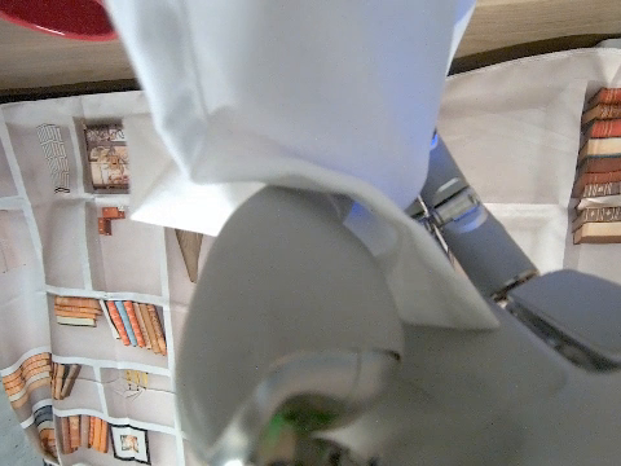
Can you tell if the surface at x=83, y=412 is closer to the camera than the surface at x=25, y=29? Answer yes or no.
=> no
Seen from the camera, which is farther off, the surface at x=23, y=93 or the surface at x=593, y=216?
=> surface at x=23, y=93
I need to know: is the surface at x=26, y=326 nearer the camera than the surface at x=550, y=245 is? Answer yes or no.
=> no
